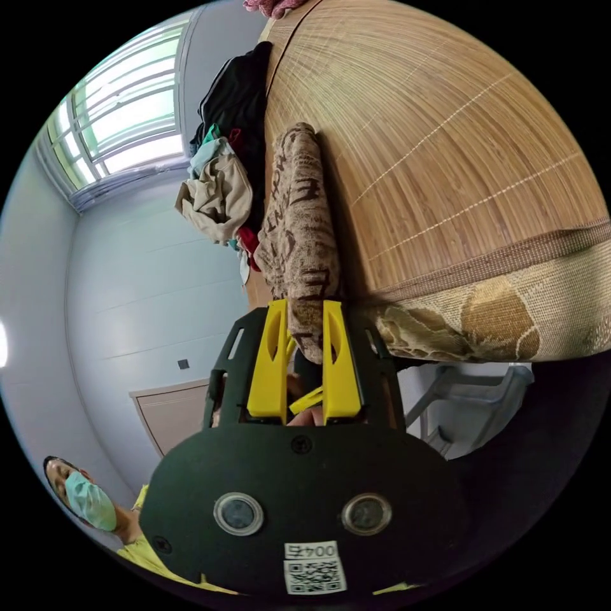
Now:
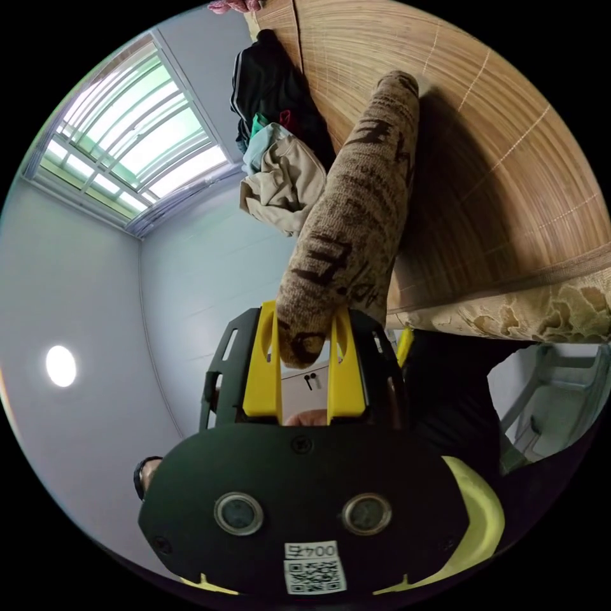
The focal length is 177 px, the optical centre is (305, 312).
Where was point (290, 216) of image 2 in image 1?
[214, 226]
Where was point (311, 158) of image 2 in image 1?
[243, 178]
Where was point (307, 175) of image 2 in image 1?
[236, 193]
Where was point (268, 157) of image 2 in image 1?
[208, 168]
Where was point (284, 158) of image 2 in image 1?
[221, 172]
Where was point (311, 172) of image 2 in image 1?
[240, 191]
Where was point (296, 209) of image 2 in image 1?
[222, 220]
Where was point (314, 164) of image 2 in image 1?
[244, 184]
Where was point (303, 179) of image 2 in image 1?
[233, 196]
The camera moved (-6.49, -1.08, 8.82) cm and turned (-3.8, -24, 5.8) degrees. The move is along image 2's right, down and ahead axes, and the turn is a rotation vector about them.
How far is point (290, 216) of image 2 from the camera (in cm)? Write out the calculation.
Match in image 1: (214, 226)
Lens distortion: too large to triangulate
Estimated depth ≈ 56.2 cm
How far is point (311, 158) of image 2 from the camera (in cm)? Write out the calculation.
Match in image 1: (243, 178)
Lens distortion: too large to triangulate
Estimated depth ≈ 40.3 cm
